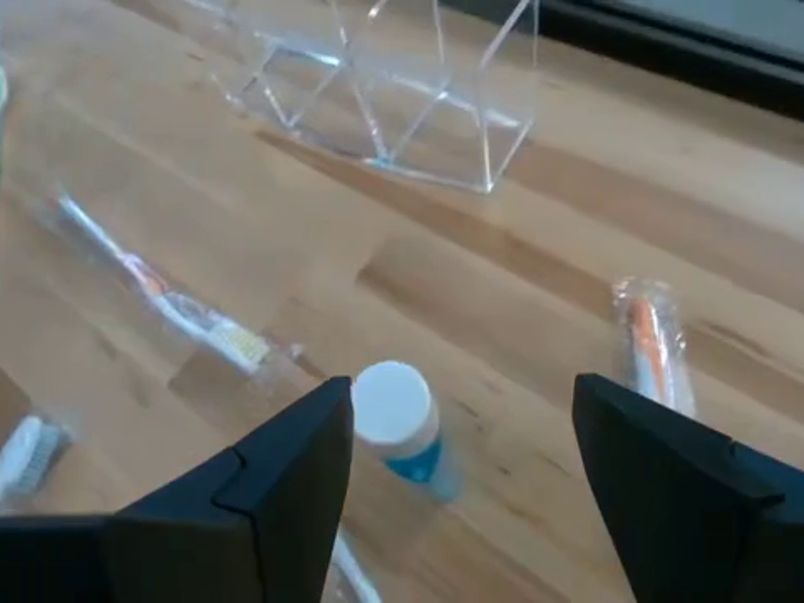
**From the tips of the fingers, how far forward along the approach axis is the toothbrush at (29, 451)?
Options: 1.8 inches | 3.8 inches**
3.8 inches

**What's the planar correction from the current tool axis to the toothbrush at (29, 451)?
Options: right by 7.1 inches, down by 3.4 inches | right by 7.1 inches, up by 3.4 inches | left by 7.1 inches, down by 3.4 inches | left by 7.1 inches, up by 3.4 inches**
left by 7.1 inches, down by 3.4 inches

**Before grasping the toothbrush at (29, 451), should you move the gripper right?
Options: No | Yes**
No

